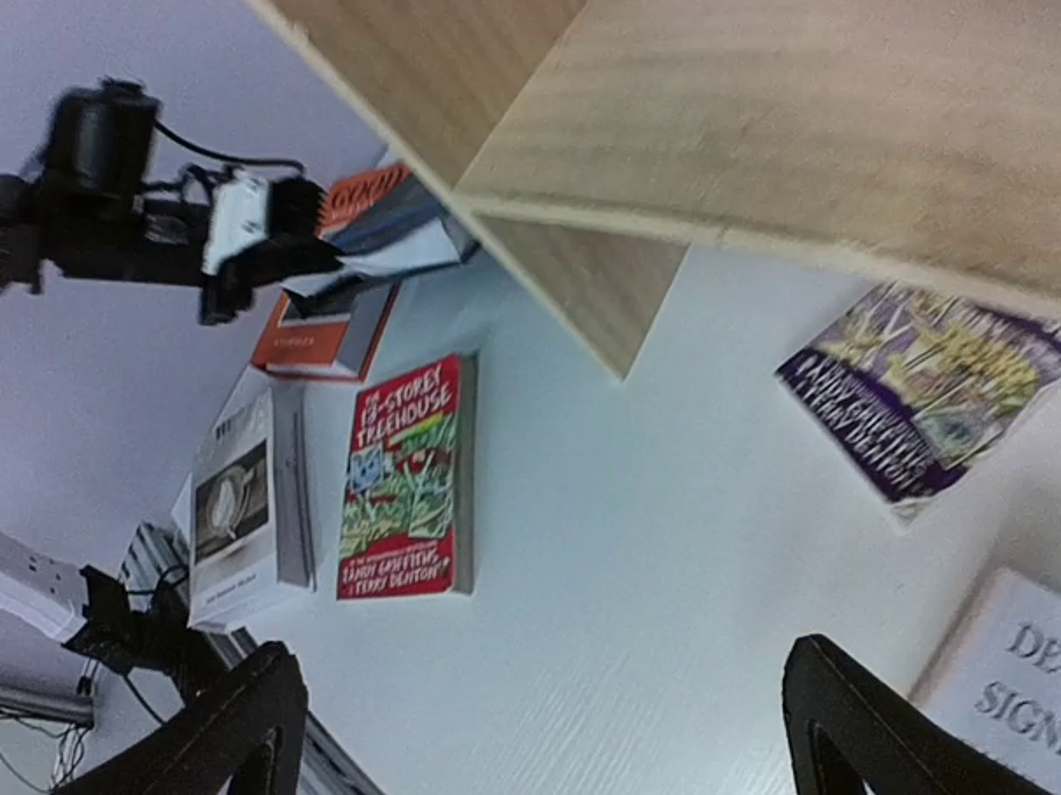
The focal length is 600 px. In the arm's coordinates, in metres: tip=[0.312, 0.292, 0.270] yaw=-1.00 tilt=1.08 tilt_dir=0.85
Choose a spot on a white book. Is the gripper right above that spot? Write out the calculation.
White book: pixel (1021, 685)
Going straight down, the gripper lands at: (769, 680)
Error right in the picture ≈ 0.135 m
Error up in the picture ≈ -0.032 m
Picture right, in the arm's axes = (cos(yaw), sin(yaw)) = (cos(-1.00), sin(-1.00)) = (0.540, -0.841)
Picture up, in the arm's axes = (-sin(yaw), cos(yaw)) = (0.841, 0.540)
Move = error right × picture right + error up × picture up = 0.135 × (0.540, -0.841) + (-0.032) × (0.841, 0.540) = (0.046, -0.131) m
Target = tip + move = (0.312, 0.292) + (0.046, -0.131) = (0.358, 0.161) m
Distance to move = √(0.046² + (-0.131)²) = 0.139 m
Lined up (within 0.02 m)? 0.139 ≥ 0.02, so no
